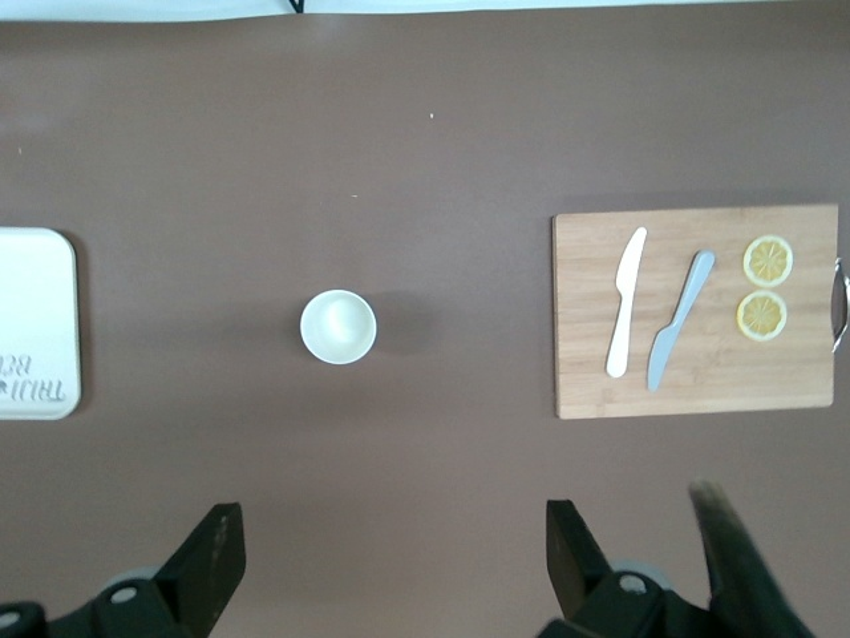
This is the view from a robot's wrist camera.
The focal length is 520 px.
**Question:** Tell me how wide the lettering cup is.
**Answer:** 8.5 cm

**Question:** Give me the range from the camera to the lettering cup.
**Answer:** 59.9 cm

